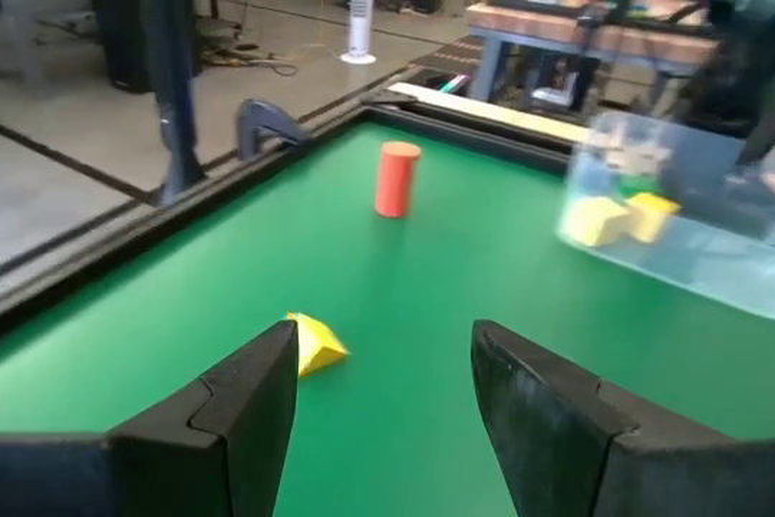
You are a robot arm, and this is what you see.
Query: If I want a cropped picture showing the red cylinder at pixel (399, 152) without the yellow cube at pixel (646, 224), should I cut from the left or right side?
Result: Right.
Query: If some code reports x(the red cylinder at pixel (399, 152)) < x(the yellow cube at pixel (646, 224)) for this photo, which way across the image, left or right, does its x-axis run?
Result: Right.
